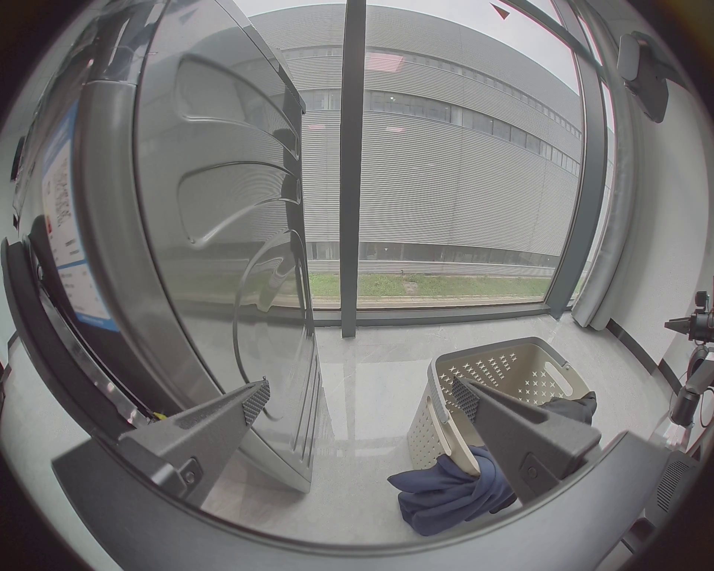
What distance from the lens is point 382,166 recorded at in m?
0.71

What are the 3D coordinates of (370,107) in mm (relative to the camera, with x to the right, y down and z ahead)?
(56, -700, 595)

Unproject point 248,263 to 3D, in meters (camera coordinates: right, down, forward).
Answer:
(-0.107, -0.022, 0.176)

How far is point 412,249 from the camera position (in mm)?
893

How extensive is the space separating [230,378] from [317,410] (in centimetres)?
52.9

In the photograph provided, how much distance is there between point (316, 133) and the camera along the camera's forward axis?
1.989 feet

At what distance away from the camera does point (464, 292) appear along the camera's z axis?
3.374 feet

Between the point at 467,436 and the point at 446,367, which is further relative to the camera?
the point at 467,436

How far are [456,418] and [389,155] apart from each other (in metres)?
1.01

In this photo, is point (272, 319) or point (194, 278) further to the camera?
point (272, 319)

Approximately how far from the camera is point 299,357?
14.39 inches

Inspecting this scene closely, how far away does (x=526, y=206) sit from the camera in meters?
0.80

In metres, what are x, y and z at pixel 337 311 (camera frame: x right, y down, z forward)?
(-0.099, 0.138, 1.005)

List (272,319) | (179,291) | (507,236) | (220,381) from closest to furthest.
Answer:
1. (179,291)
2. (220,381)
3. (272,319)
4. (507,236)

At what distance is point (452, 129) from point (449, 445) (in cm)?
104.2

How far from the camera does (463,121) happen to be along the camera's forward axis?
0.61 m

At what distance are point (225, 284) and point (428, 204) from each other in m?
0.86

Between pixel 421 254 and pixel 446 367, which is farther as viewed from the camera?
pixel 421 254

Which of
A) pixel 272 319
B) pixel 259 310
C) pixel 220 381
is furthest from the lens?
pixel 272 319

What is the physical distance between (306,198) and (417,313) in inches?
30.94

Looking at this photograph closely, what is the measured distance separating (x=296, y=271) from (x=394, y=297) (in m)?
0.74

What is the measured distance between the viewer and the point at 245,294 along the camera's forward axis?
0.17 metres

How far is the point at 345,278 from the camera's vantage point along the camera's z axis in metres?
0.76
